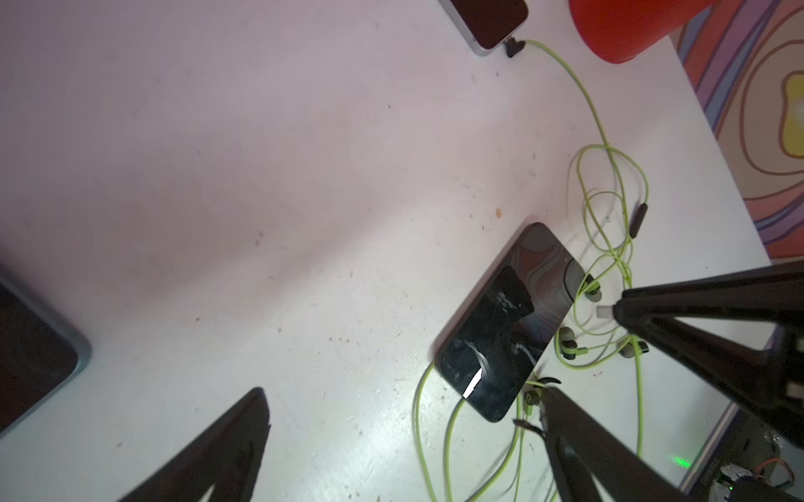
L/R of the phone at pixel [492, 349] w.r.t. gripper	Right.
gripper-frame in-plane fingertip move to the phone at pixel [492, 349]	7.0cm to the right and 8.0cm down.
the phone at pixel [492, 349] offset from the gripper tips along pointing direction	10.1cm.
